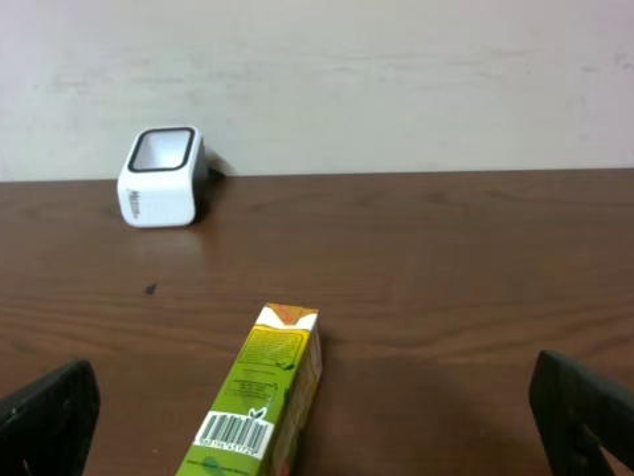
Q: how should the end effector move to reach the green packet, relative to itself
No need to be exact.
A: left 3 centimeters, down 10 centimeters and forward 8 centimeters
